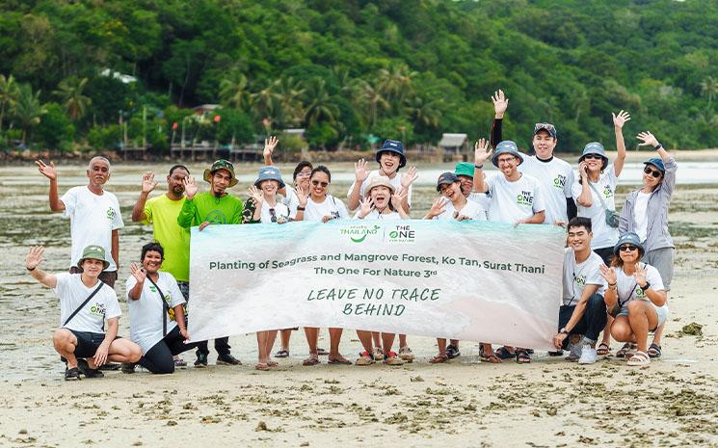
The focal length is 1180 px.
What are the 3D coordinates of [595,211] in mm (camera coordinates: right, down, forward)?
(2013, -107, 10031)

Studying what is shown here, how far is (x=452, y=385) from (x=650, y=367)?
1681 millimetres

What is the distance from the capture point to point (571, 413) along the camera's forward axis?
769cm

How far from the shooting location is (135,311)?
31.6ft

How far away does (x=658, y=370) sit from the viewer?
30.0ft

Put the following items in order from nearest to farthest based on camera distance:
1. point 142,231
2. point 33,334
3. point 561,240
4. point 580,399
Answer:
point 580,399
point 561,240
point 33,334
point 142,231

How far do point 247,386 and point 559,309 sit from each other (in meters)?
2.72

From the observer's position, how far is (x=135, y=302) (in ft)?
31.4

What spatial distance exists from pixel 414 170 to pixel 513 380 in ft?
7.13

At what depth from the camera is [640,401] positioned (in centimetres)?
802

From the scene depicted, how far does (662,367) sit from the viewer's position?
9.28 metres

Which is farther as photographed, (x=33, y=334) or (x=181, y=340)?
(x=33, y=334)

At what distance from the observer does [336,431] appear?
24.1ft

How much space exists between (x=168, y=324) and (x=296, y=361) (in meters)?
1.21

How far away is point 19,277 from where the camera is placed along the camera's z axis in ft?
57.6

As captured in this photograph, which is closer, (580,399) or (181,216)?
(580,399)

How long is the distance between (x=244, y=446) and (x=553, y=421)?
1984 mm

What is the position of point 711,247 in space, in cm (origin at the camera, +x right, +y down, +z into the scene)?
(655, 43, 2183)

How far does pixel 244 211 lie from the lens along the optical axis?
10055mm

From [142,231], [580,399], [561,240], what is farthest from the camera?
[142,231]

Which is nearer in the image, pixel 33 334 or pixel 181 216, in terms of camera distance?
pixel 181 216

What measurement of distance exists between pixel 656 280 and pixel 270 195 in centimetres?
326

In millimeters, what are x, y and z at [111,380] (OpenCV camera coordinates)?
(-1956, 1233, 9289)
